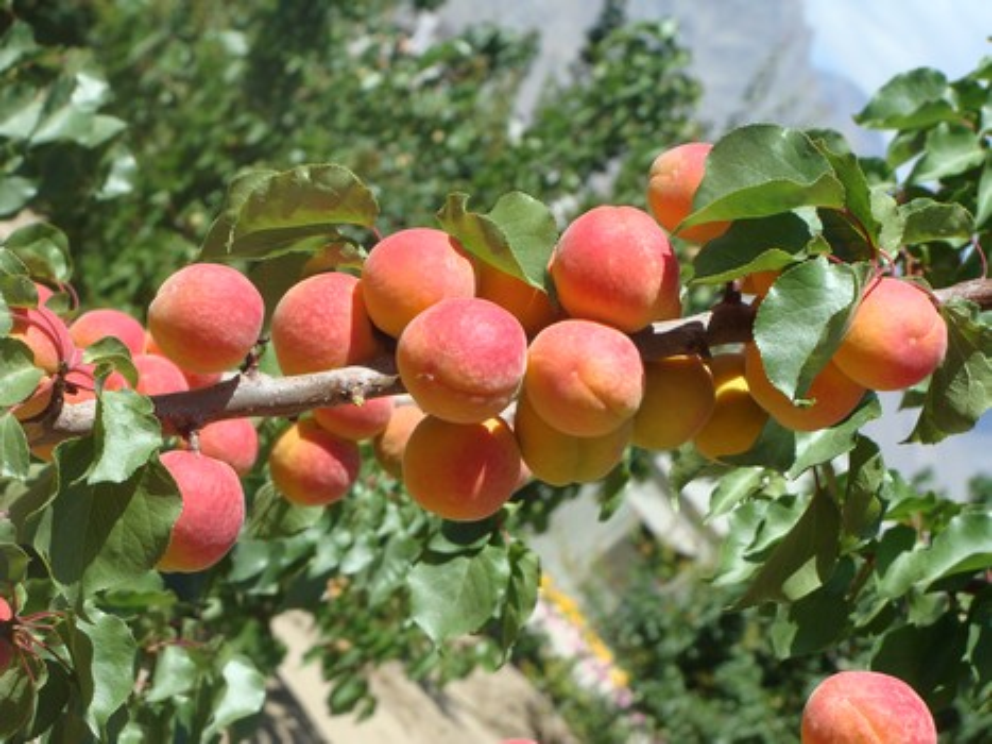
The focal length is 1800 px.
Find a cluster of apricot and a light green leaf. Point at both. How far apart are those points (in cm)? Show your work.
Cluster of apricot: pixel (472, 366), depth ≈ 58.4 cm
Light green leaf: pixel (763, 175), depth ≈ 60.3 cm
Difference across the image ≈ 11.7 cm
Depth difference = 60.3 - 58.4 = 1.9 cm
Straight-line distance = √(difference across the image² + depth difference²) = √(11.7² + 1.9²) = 11.9 cm
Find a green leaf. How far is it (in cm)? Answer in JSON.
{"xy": [287, 211], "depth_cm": 64.0}
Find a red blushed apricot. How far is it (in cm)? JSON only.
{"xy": [617, 268], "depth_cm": 60.5}
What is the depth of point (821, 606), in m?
0.769
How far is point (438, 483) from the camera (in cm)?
63.4
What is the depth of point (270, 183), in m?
0.628
